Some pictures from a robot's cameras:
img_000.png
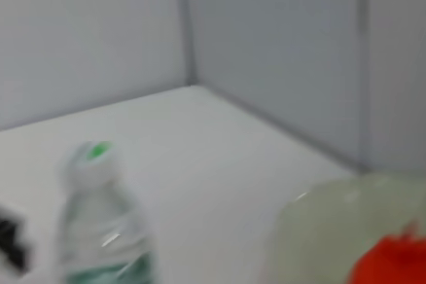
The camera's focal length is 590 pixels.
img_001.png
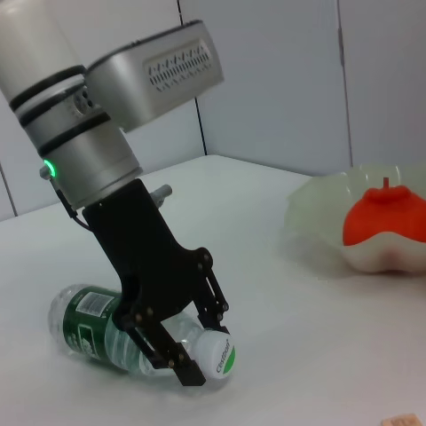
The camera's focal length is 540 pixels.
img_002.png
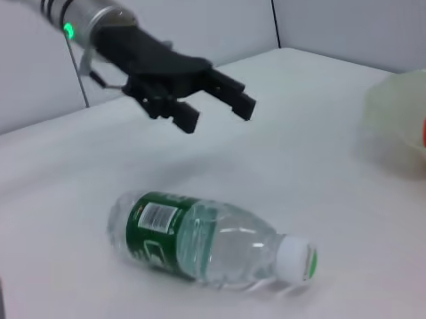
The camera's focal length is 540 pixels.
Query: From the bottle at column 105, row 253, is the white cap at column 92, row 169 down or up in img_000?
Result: up
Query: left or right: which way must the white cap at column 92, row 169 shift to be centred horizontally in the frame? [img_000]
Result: right
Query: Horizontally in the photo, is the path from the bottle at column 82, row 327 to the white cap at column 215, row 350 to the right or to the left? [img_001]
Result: right
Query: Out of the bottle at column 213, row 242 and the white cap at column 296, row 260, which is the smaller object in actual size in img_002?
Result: white cap
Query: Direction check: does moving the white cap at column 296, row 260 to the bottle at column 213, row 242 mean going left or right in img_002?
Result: left
